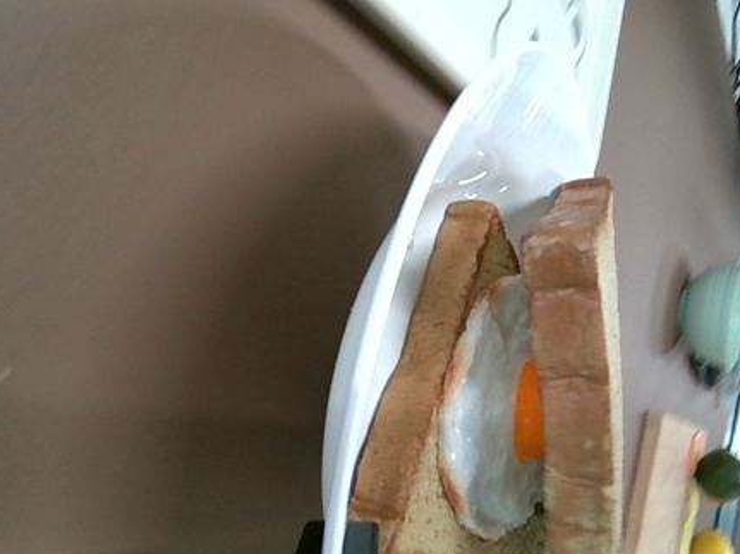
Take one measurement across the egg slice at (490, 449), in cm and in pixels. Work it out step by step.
Real span ≈ 7.6 cm
Edge pixels: (485, 293), (494, 540)
Apparent span = sqrt((494 - 485)^2 + (540 - 293)^2) = 247 px
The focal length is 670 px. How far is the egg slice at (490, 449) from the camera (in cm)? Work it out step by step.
Distance from the camera = focal length * real span / apparent span = 670 * 7.6 / 247 = 20.6 cm
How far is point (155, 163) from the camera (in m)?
0.166
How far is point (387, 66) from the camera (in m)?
0.239
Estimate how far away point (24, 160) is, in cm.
13.9
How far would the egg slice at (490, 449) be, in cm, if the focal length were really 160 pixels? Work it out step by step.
Distance from the camera = focal length * real span / apparent span = 160 * 7.6 / 247 = 4.9 cm
